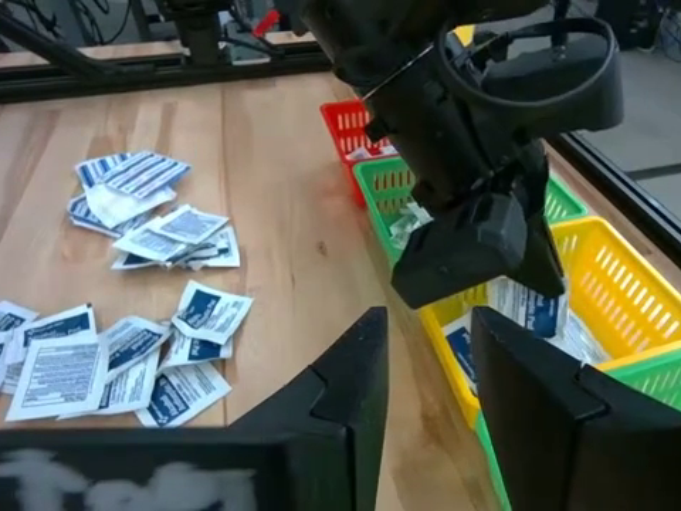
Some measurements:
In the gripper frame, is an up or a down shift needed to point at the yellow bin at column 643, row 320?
You'd move down.

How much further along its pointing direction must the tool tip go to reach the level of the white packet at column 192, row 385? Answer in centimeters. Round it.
About 14 centimeters along the axis.

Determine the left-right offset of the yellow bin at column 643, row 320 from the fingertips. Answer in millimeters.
149 millimeters right, roughly.

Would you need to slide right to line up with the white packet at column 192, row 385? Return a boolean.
false

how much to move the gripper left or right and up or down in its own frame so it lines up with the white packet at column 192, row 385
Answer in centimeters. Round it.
Move 14 centimeters left and 12 centimeters down.

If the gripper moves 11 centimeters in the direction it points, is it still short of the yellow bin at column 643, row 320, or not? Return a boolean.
true

